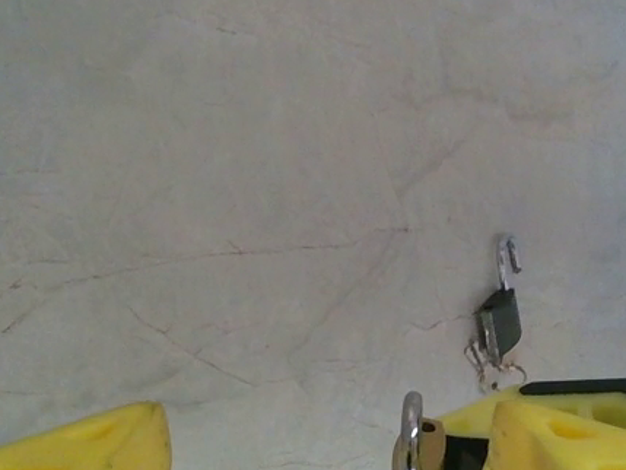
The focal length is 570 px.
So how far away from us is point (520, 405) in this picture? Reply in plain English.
86 millimeters.

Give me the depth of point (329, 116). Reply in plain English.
It's roughly 239 millimeters from the lens.

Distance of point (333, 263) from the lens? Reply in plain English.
Depth: 244 millimeters.

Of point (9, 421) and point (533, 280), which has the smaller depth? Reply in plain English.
point (9, 421)

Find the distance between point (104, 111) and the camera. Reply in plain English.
About 176 millimeters.

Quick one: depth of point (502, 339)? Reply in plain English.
I'd say 320 millimeters.

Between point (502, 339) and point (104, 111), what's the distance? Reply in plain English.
I'd say 243 millimeters.

